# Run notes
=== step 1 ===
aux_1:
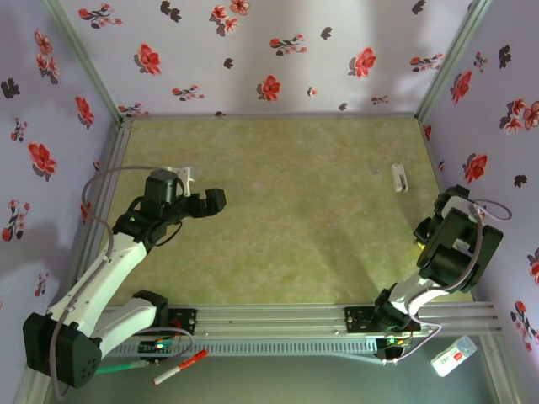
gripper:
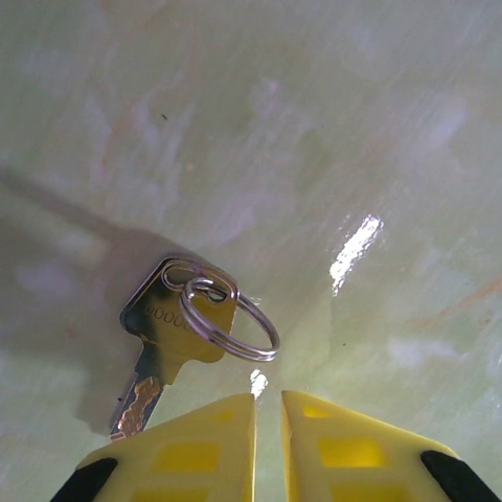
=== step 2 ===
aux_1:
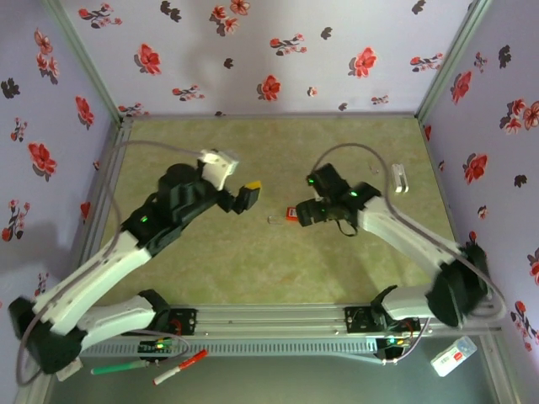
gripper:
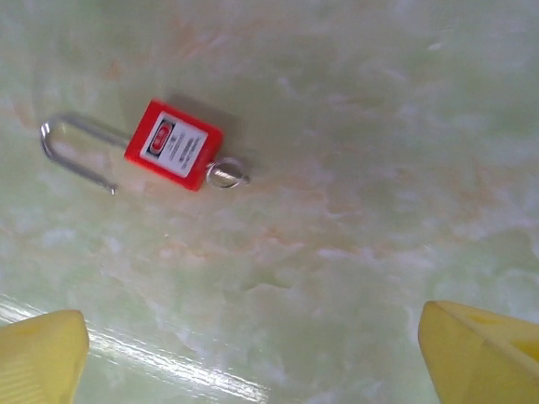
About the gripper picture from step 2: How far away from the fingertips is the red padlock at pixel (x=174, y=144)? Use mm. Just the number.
133
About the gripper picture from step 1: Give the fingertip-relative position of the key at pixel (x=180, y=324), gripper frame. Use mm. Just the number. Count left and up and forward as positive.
+20, +20, +6
